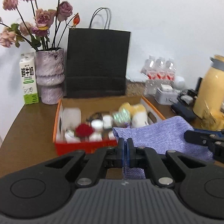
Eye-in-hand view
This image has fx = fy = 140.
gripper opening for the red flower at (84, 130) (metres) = 0.053
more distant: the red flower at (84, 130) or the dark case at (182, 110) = dark case
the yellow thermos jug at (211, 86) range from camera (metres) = 0.533
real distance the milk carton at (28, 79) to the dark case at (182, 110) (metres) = 0.710
